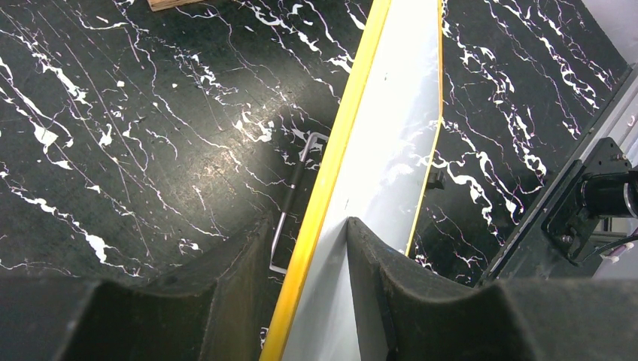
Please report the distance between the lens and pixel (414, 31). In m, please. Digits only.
0.178

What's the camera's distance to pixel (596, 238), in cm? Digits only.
47.3

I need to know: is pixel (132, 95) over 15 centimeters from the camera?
yes

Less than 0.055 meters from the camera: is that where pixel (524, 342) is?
yes

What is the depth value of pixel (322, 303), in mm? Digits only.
132

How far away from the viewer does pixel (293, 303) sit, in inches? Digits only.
4.2

